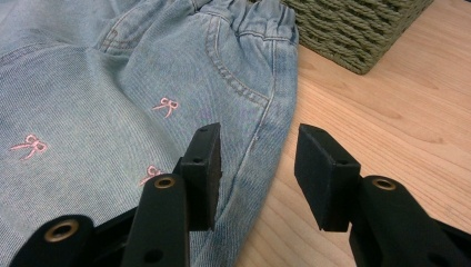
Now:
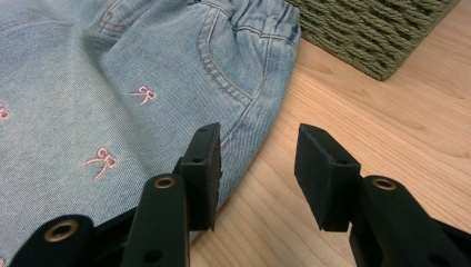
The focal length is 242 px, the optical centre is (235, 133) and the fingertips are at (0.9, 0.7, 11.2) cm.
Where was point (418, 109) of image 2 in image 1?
[395, 100]
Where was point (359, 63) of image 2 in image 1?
[340, 59]
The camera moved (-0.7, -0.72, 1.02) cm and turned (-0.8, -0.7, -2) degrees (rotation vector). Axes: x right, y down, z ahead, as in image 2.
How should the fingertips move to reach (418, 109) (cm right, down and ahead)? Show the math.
Same point in image 1: (395, 100)
Lens distortion: small
Without the rotation = (395, 100) rotated by (0.8, 0.7, 2) degrees = (401, 102)
Disparity in x = 401 - 418 = -17 px
Pixels from centre = 401 - 235 = 166 px
Depth = (focal length * move right - pixels from centre * move ahead) / disparity = (242 * (-0.7) - 166 * 1.02) / (-17) = (-169.4 - 169.32) / (-17) = -338.72 / (-17) = 19.9 cm
Right of the camera: about 15.2 cm
Down from the camera: about -2.0 cm
From the fingertips = (right, down, depth) - fingertips = (15.2, -2.0, 19.9) - (0.9, 0.7, 11.2) = (14.3, -2.7, 8.7) cm
Is that point where the fingertips would close? no
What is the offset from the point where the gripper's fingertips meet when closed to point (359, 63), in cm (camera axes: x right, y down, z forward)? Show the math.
Same point in image 1: (340, 59)
Lens distortion: small, but the point shifts too little to triangulate reliably
Depth: about 21.5 cm
Right of the camera = (x - centre x) * depth / focal length = (359 - 235) * 21.5 / 242 = 11.0 cm
Down from the camera = (y - centre y) * depth / focal length = (63 - 133) * 21.5 / 242 = -6.2 cm
From the fingertips = (right, down, depth) - fingertips = (11.0, -6.2, 21.5) - (0.9, 0.7, 11.2) = (10.1, -6.9, 10.3) cm
Is that point where the fingertips would close? no
